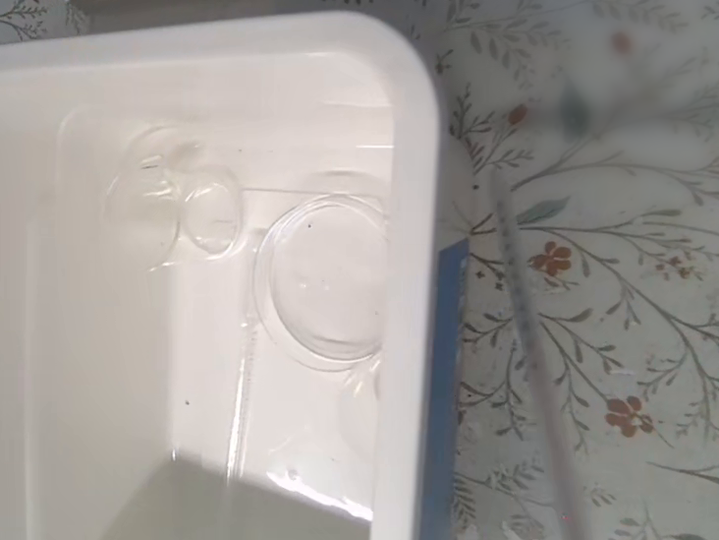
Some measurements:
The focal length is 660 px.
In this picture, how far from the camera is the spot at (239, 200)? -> 40.9 cm
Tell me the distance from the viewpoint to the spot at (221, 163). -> 41.1 cm
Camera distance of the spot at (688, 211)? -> 33.2 cm
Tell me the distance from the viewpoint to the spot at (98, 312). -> 37.7 cm
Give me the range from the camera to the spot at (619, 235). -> 34.1 cm
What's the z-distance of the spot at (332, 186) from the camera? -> 38.6 cm
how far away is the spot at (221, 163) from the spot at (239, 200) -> 2.5 cm
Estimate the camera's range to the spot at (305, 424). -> 40.7 cm
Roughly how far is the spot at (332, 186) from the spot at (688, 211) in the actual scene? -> 16.9 cm
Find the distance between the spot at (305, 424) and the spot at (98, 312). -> 14.1 cm
